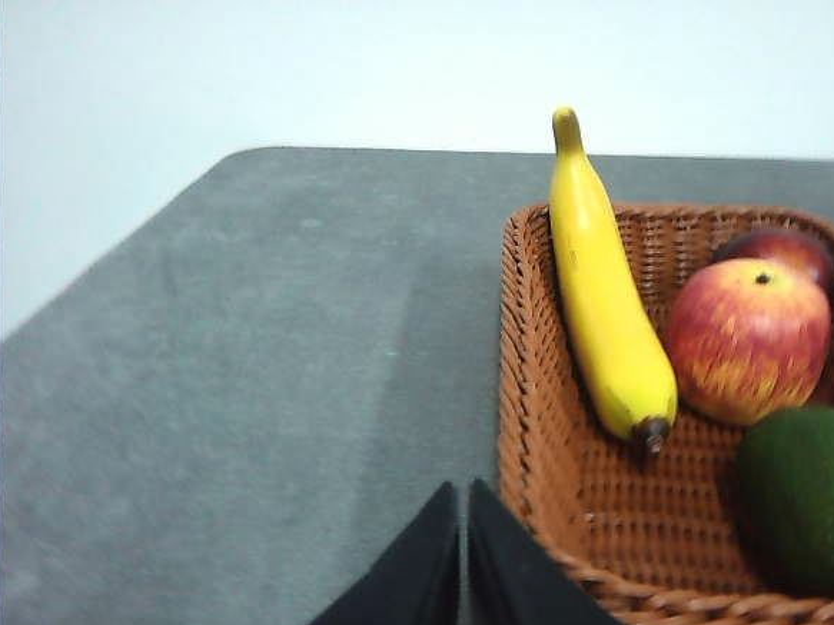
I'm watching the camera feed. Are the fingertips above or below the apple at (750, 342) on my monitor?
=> In the frame, the fingertips are below the apple at (750, 342).
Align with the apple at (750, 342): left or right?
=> Right.
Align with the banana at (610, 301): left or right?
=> Right.
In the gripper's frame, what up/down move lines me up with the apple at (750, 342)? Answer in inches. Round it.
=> Down 1 inch.
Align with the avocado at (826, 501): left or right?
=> Right.
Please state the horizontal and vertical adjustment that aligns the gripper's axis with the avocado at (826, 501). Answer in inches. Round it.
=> Right 5 inches, then down 2 inches.
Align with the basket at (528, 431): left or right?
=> Right.
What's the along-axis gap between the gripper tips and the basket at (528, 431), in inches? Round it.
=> 4 inches.
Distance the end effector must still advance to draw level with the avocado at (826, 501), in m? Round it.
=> 0.07 meters.
